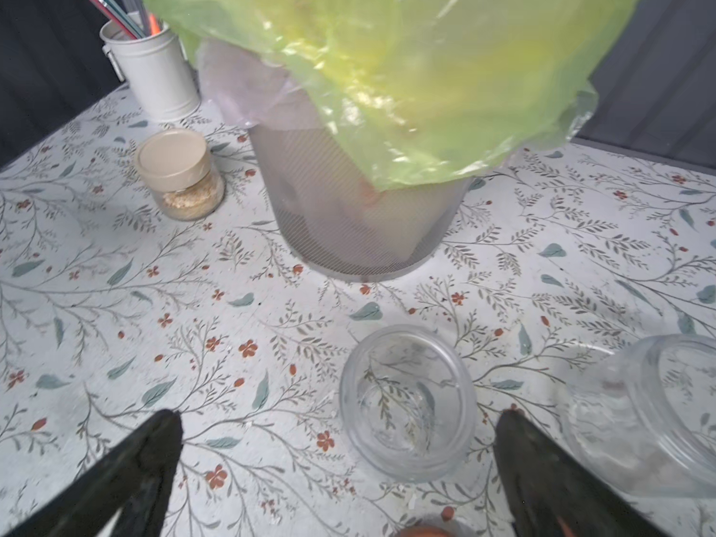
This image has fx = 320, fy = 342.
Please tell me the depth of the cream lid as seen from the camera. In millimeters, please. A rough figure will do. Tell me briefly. 354 mm, roughly.
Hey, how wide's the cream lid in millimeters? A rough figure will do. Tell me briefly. Around 76 mm, I'd say.
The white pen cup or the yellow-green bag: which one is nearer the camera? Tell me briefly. It's the yellow-green bag.
